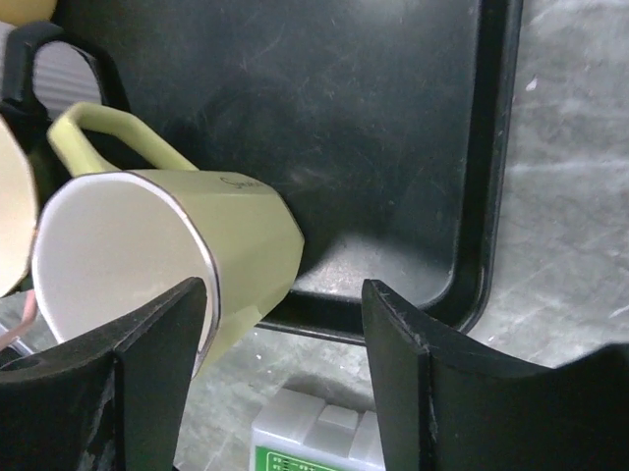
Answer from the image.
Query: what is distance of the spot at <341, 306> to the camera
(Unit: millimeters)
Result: roughly 239 millimeters
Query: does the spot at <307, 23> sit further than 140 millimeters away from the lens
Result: yes
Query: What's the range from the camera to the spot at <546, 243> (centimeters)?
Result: roughly 20.7 centimeters
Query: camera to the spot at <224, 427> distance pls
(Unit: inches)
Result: roughly 11.2 inches
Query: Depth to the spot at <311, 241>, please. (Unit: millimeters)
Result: roughly 242 millimeters
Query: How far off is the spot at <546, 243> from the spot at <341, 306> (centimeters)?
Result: roughly 10.8 centimeters
